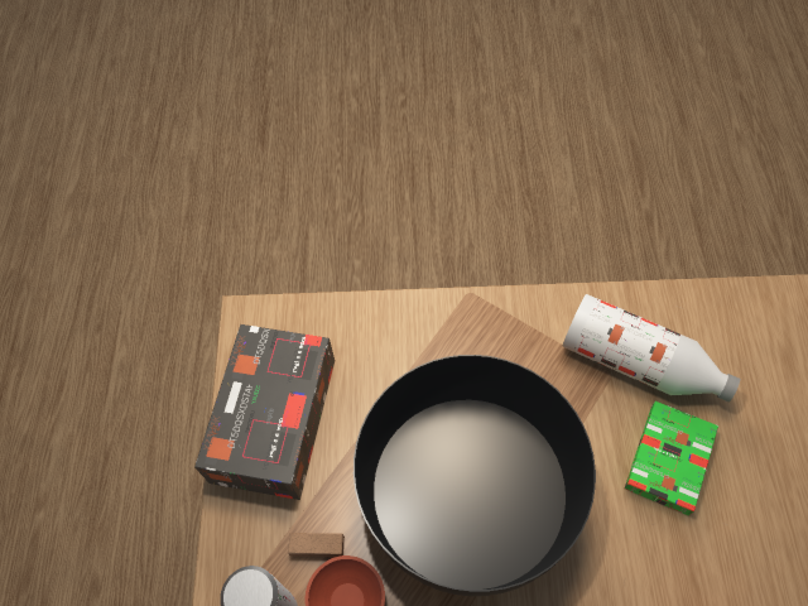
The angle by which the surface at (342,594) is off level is 1°.
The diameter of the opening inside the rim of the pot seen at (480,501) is 243 mm.
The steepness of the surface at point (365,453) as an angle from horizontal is 83°.
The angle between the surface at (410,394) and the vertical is 9°.
